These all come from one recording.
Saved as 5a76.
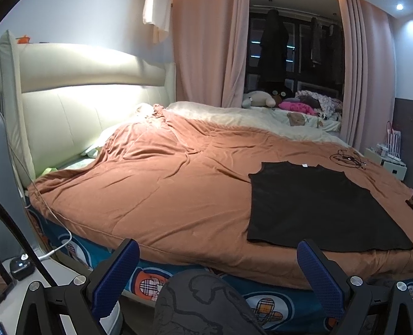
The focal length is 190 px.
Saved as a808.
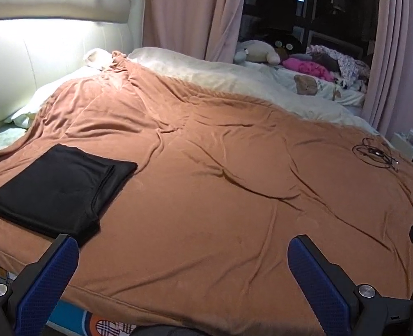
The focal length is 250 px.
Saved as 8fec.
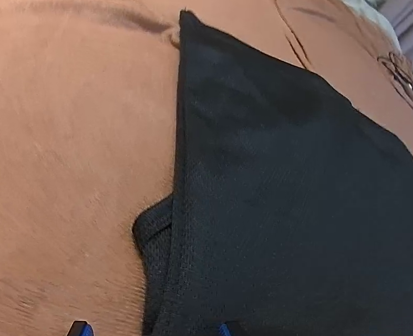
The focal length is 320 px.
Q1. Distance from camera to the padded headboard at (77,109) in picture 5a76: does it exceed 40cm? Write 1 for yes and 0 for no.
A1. 1

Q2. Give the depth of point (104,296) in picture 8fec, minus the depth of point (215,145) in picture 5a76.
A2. -96.0cm.

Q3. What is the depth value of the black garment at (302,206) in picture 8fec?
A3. Approx. 20.4cm.

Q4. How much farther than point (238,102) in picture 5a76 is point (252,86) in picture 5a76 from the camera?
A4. Approx. 39.4cm.

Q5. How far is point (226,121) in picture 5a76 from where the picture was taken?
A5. Approx. 129.6cm.

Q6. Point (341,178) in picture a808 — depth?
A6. Approx. 70.3cm.

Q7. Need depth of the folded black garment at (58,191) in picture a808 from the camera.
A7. Approx. 42.6cm.

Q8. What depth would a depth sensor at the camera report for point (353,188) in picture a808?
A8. Approx. 65.6cm.

